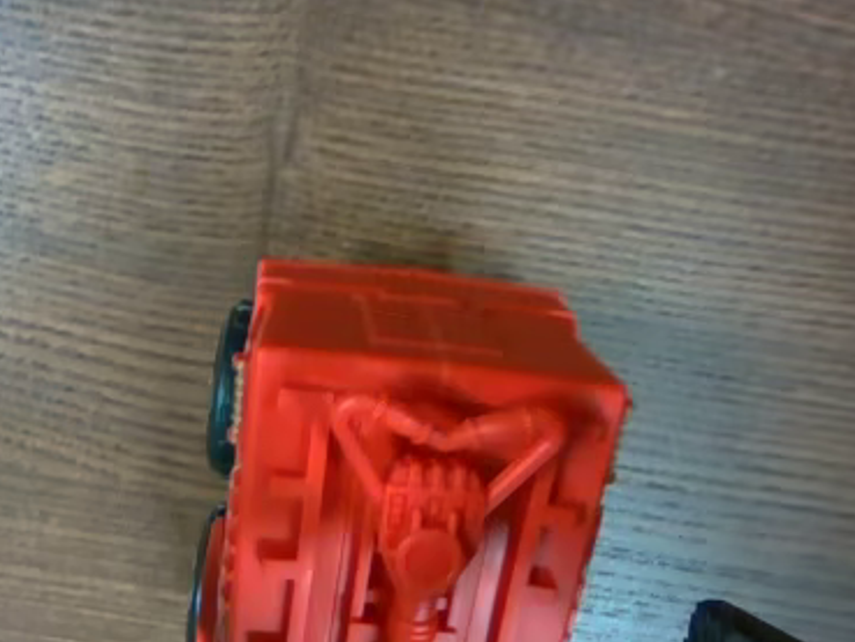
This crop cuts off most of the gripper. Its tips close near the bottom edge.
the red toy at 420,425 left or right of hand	Right
